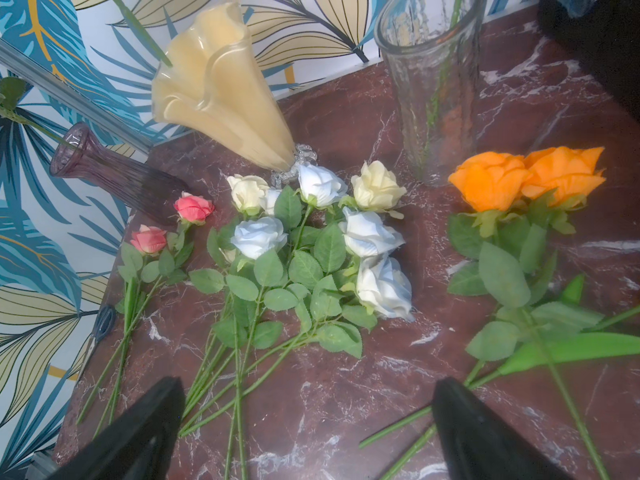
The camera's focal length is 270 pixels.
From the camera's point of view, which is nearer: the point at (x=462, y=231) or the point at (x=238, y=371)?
the point at (x=462, y=231)

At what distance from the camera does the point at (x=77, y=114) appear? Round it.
64 centimeters

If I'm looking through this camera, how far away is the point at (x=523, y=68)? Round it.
36 centimeters

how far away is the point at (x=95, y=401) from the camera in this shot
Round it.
52 centimeters

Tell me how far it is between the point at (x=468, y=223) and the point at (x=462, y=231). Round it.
1 centimeter

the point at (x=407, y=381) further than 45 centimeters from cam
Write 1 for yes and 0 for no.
0

